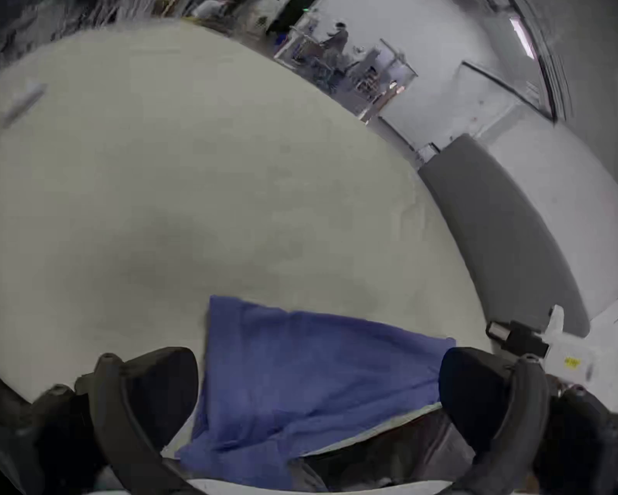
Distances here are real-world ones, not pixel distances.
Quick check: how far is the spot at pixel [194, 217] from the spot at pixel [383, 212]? They're about 52.6 centimetres apart.
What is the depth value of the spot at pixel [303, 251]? Looks like 32.9 centimetres.
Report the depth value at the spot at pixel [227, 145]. The camera is 34.1 centimetres from the spot at pixel [227, 145].
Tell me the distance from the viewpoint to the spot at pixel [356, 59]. The spot at pixel [356, 59] sits about 479.2 centimetres away.
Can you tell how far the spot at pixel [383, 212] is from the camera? 61.9 centimetres, roughly.
